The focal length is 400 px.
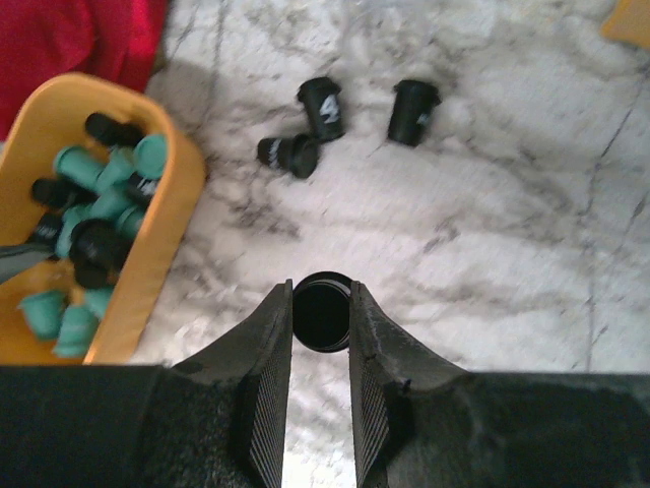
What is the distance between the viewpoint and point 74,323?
33.3cm

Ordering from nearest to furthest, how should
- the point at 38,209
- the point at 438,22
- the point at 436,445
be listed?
the point at 436,445 < the point at 438,22 < the point at 38,209

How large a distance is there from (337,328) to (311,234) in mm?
179

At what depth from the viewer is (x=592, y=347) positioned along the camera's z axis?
260mm

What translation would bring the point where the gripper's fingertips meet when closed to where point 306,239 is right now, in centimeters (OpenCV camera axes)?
(-1.1, -2.4, 17.1)

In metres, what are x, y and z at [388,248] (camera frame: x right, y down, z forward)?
(0.046, 0.002, 0.302)

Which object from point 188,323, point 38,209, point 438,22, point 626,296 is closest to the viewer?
point 626,296

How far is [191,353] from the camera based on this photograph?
0.337 meters

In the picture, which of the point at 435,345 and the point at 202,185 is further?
the point at 202,185

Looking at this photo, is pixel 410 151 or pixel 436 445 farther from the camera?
pixel 410 151

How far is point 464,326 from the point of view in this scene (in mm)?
282

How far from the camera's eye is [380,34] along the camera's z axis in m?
0.321

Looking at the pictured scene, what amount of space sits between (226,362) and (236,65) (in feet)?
1.110

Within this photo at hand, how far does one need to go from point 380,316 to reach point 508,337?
20.6cm

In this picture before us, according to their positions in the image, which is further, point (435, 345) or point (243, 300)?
point (243, 300)

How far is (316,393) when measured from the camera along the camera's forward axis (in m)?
0.305

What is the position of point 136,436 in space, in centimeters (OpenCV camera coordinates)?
(-1.7, 1.7, 3.6)

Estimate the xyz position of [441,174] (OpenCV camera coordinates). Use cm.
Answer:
(8.5, -5.4, 29.7)

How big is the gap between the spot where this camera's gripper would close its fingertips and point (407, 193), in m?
0.177

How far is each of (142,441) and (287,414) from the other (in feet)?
0.968

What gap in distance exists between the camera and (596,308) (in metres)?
0.262

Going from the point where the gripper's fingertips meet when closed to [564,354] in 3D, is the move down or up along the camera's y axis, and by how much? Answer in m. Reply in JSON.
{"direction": "down", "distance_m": 0.054}

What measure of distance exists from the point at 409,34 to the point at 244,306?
0.840 ft

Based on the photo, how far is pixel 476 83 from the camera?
0.297 meters

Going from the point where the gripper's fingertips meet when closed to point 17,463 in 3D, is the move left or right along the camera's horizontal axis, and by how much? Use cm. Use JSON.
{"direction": "left", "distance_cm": 1.7}

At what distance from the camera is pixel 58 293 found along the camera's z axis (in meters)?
0.357

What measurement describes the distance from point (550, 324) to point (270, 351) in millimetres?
246
